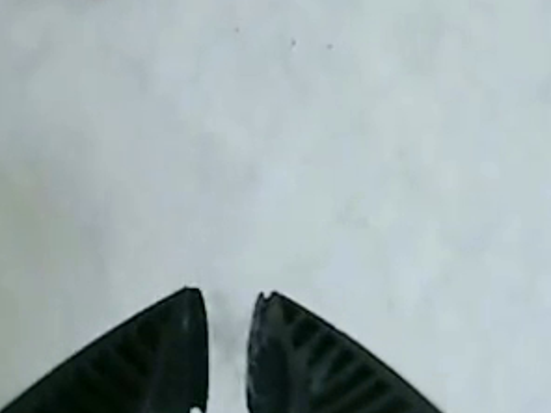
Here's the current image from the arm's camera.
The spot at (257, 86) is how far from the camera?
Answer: Approx. 7.6in.
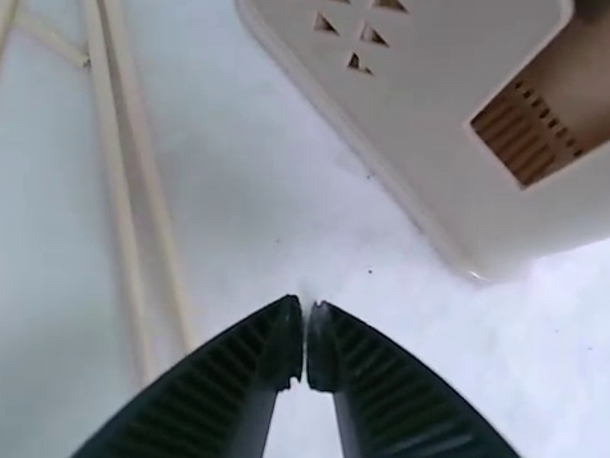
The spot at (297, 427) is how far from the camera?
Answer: Approx. 7.0in.
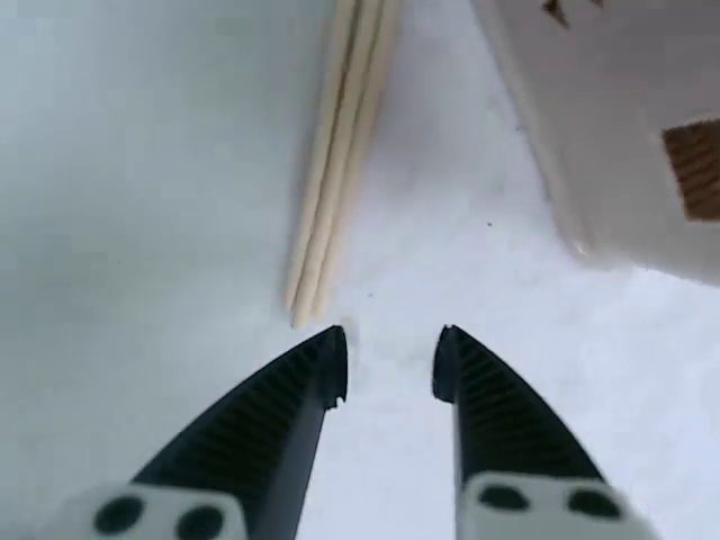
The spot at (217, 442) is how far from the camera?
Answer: Approx. 3.6in.
